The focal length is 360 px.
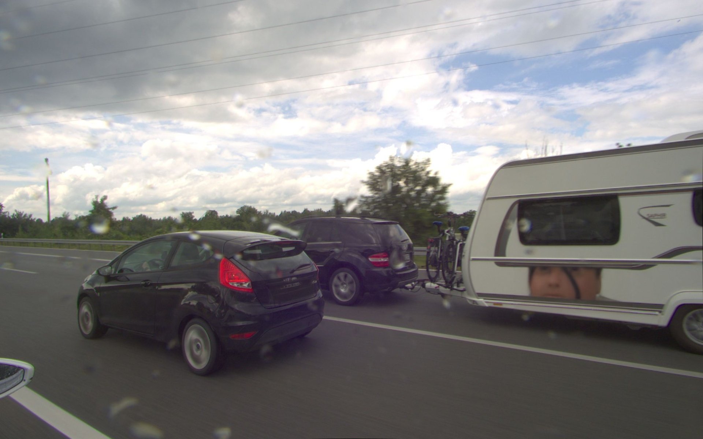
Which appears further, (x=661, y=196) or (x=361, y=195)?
(x=361, y=195)

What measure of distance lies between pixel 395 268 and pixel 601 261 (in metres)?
3.03

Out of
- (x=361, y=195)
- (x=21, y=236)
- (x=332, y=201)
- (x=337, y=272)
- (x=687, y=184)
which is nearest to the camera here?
(x=337, y=272)

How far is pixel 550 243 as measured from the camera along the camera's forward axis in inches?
199

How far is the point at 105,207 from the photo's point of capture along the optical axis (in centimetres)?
4433

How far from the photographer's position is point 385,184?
19.5m

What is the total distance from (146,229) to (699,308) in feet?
191

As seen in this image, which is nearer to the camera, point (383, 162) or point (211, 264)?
point (211, 264)

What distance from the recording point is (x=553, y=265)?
502cm

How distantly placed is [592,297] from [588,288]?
0.37ft

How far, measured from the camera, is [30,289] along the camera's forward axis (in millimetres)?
9062

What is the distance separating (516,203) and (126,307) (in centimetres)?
542

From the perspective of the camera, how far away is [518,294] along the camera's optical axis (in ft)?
17.5

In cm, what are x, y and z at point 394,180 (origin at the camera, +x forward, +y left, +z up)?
(1905, -228, 232)

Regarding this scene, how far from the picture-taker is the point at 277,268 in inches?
131

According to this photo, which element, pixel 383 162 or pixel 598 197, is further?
pixel 383 162

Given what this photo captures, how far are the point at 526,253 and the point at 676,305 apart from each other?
1725 mm

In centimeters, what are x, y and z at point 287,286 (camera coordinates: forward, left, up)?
(314, 56, -50)

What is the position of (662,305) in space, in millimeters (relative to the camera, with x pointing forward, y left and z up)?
(4406, -3803, -935)

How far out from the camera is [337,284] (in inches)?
128

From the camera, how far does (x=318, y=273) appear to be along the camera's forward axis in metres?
3.13

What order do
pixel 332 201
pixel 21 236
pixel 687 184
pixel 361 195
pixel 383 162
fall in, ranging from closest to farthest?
pixel 687 184 < pixel 361 195 < pixel 383 162 < pixel 332 201 < pixel 21 236

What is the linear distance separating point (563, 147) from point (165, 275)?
528 centimetres
